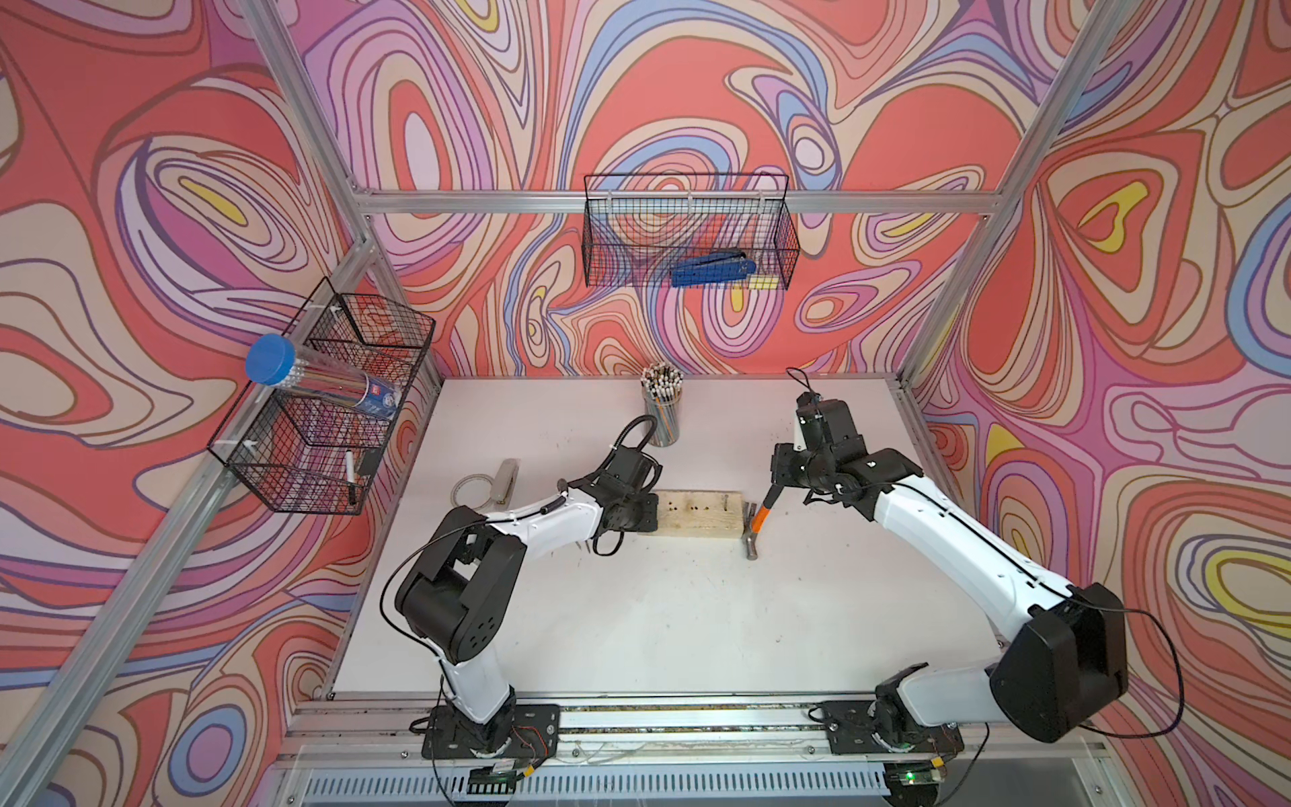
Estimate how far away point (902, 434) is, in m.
1.126
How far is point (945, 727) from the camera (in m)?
0.746
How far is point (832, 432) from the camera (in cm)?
62.9
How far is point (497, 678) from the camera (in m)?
0.623
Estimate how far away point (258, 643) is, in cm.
70.1
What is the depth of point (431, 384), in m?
1.234
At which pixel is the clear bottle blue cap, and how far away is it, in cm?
(273, 358), 63.0 cm
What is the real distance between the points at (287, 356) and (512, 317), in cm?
54.9
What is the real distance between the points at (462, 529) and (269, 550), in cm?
44.5
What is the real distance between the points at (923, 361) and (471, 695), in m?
1.179
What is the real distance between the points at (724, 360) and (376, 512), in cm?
85.4
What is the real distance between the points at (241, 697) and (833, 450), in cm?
86.5
